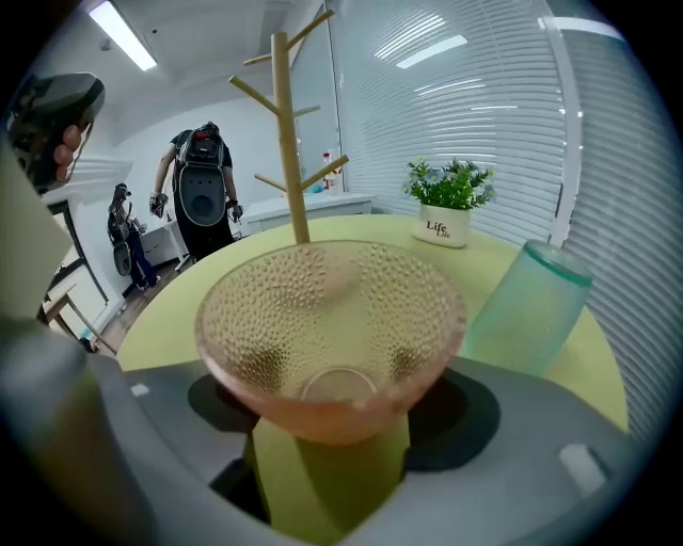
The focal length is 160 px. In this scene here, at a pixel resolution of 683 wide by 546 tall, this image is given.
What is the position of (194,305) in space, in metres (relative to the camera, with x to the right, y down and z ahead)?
(-0.213, 0.054, 0.188)

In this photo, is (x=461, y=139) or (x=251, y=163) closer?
(x=461, y=139)

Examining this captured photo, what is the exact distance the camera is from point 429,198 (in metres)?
0.281

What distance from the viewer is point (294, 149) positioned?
162mm

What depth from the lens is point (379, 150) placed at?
2.151 feet

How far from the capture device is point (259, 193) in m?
2.492

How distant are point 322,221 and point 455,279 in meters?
0.447

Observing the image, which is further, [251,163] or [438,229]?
[251,163]

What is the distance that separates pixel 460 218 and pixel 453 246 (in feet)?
0.197

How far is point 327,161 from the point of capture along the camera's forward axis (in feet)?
2.418

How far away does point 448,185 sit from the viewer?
9.50 inches

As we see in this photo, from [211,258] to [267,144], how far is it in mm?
2893

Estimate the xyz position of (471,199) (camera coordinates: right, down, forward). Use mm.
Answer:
(257, -135, 246)

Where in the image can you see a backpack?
[203, 192]

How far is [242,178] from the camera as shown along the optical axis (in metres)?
2.256

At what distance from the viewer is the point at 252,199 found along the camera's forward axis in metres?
2.483

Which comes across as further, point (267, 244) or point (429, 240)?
point (267, 244)

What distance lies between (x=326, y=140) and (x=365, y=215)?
2.982 ft

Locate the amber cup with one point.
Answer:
[331,331]
